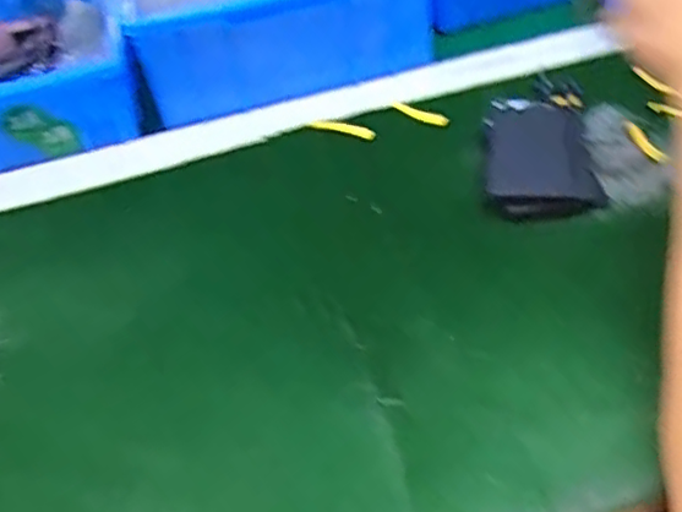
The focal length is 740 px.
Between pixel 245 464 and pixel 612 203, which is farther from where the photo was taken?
pixel 612 203

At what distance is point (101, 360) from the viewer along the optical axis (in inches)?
14.53

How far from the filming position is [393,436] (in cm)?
31.1

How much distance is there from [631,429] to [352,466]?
0.116m

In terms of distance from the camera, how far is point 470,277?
1.222 feet

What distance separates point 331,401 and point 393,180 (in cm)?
15.5

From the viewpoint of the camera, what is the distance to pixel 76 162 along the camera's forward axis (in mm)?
495

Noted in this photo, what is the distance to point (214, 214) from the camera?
0.441 metres

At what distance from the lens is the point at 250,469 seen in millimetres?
316

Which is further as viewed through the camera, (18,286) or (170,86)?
(170,86)

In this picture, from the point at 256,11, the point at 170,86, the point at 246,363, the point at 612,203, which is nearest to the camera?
the point at 246,363

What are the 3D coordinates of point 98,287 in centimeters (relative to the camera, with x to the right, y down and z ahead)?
(-13.0, 1.6, 40.8)

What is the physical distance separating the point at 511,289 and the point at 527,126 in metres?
0.122

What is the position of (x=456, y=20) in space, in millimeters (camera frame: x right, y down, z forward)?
(89, -182, 554)

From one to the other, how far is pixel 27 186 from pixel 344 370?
28.1cm

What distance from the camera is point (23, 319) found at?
1.284 feet

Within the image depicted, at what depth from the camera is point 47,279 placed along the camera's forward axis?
0.419m

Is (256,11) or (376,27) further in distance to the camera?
(376,27)

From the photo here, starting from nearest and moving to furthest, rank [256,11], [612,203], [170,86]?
[612,203] → [256,11] → [170,86]

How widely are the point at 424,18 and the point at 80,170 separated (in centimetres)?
25.7

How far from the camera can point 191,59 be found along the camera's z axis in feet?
1.556

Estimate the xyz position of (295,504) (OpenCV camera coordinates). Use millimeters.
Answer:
(-17, 97, 298)

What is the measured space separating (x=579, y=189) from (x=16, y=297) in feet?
0.992
